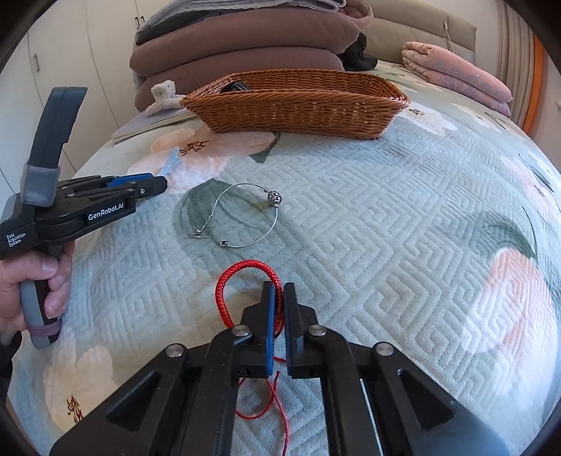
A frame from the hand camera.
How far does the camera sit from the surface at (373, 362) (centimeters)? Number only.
6.2
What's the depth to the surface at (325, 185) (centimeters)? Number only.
18.0
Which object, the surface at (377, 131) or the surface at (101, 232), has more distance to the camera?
surface at (377, 131)
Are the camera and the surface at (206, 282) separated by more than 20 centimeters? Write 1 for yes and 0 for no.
0
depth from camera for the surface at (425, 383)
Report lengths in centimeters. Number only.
4.4
